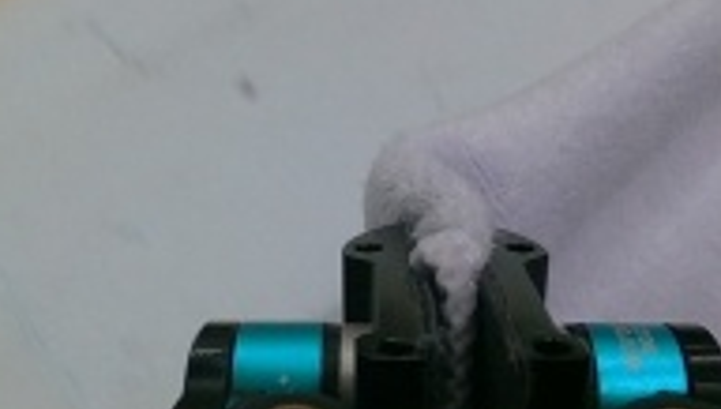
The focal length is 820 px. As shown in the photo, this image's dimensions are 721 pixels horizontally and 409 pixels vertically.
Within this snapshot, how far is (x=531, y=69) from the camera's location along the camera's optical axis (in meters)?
0.25

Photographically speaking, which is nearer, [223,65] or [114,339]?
[114,339]

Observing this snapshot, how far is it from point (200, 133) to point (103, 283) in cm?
5.4

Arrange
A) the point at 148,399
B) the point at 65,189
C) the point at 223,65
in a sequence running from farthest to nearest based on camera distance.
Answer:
1. the point at 223,65
2. the point at 65,189
3. the point at 148,399

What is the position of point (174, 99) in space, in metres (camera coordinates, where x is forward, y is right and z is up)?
(0.251, -0.057, 0.032)

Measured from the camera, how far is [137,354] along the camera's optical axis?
7.97 inches

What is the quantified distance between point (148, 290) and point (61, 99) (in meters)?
0.08

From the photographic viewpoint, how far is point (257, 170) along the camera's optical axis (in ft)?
0.77

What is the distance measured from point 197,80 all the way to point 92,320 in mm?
85

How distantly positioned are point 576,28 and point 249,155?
11.0cm

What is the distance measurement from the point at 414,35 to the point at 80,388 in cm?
14.5

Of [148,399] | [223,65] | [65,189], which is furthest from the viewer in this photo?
[223,65]

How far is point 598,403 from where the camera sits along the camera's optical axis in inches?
3.17

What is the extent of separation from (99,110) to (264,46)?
0.180 ft

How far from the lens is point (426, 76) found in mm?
250

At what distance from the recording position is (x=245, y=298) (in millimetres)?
210

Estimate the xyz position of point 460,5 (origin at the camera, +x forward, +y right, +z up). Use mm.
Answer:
(267, 32, 64)

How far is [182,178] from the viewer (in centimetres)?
23.4

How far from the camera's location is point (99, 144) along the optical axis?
24.3 cm

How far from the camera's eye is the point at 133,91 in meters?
0.26

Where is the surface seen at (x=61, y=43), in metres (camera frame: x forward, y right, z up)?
(0.269, -0.098, 0.052)

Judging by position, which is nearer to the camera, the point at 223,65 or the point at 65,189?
the point at 65,189

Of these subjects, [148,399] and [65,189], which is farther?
[65,189]
